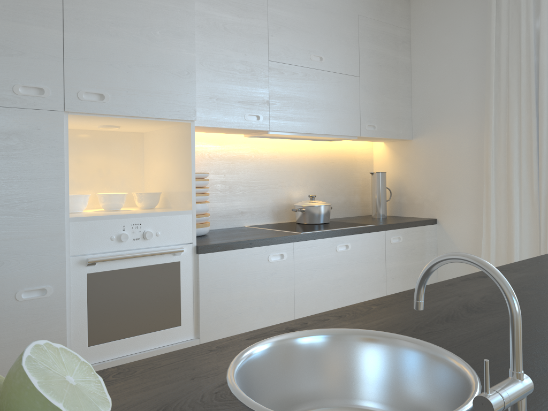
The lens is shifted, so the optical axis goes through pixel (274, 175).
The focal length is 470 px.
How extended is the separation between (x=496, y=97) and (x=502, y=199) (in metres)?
0.66

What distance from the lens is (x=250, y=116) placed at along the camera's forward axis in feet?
8.97

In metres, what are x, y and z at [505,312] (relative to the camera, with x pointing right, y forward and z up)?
(0.54, 1.09, -0.32)

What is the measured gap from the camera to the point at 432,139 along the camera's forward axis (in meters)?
3.54

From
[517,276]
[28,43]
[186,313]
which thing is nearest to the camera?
[517,276]

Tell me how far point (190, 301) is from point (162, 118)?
0.87 meters

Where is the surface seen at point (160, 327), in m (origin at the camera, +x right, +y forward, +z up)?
(-0.52, 2.16, -0.69)

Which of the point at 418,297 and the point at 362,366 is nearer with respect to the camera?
the point at 418,297

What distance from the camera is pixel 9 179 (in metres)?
1.78

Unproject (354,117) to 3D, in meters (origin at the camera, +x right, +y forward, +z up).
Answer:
(0.55, 3.26, 0.40)

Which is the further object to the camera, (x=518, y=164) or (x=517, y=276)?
(x=518, y=164)

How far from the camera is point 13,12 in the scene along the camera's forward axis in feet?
5.88

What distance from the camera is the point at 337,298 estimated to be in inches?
112

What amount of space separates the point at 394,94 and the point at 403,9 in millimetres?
679

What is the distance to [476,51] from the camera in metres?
3.26

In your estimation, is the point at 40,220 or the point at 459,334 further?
the point at 40,220

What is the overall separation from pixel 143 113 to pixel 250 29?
0.95m

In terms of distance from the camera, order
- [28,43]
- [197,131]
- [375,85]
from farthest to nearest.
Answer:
[375,85], [197,131], [28,43]

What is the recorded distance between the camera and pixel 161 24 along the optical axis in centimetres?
217

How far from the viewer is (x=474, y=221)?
3282 mm

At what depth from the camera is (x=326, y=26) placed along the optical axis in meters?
3.11

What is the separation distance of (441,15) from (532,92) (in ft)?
3.10

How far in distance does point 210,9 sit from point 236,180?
42.8 inches
